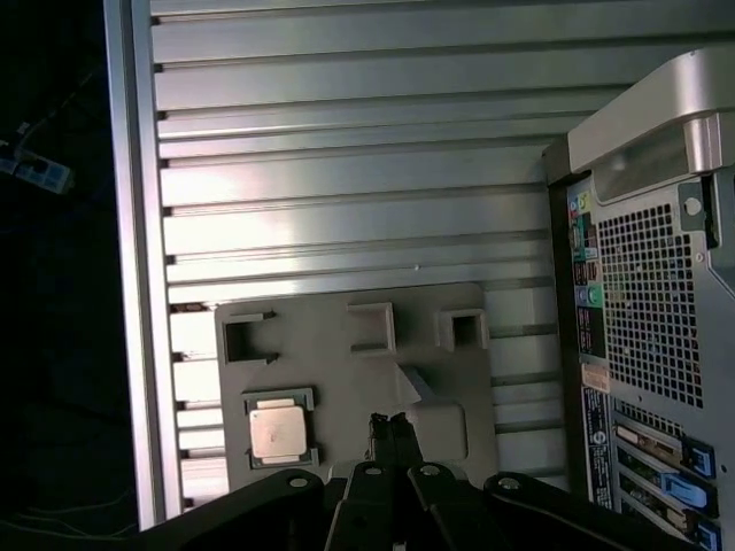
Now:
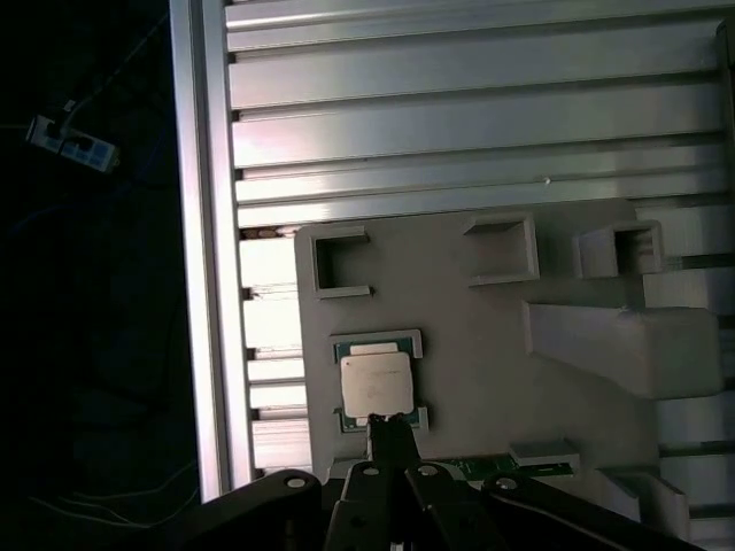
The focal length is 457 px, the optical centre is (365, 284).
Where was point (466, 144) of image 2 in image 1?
[353, 237]
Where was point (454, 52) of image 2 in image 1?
[343, 163]
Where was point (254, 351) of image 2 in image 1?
[183, 403]
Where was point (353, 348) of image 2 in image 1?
[259, 403]
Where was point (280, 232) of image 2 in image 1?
[205, 305]
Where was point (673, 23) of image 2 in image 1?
[512, 145]
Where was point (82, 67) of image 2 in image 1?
[35, 89]
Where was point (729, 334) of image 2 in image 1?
[553, 386]
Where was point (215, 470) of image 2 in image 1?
[150, 502]
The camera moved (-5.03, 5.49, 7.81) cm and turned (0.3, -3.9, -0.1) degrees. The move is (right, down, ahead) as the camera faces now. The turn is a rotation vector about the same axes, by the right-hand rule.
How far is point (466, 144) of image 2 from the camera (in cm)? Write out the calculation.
Same point in image 1: (353, 237)
Lens distortion: small
With the camera's turn undone = (353, 237) rotated by (-0.3, 3.9, 0.1) degrees = (384, 239)
Disparity in y = 239 − 144 = 95 px
Pixels from centre = 239 − 284 = -45 px
Depth = (focal length × move down − pixels from centre × move ahead) ÷ disparity = (457 × 5.49 − (-45) × 7.81) ÷ 95 = (2508.93 − (-351.45)) ÷ 95 = 2860.38 ÷ 95 = 30.1 cm
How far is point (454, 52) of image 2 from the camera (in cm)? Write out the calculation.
Same point in image 1: (343, 163)
Lens distortion: small
With the camera's turn undone = (343, 163) rotated by (-0.3, 3.9, 0.1) degrees = (374, 166)
Disparity in y = 166 − 52 = 114 px
Pixels from centre = 166 − 284 = -118 px
Depth = (focal length × move down − pixels from centre × move ahead) ÷ disparity = (457 × 5.49 − (-118) × 7.81) ÷ 114 = (2508.93 − (-921.58)) ÷ 114 = 3430.51 ÷ 114 = 30.1 cm
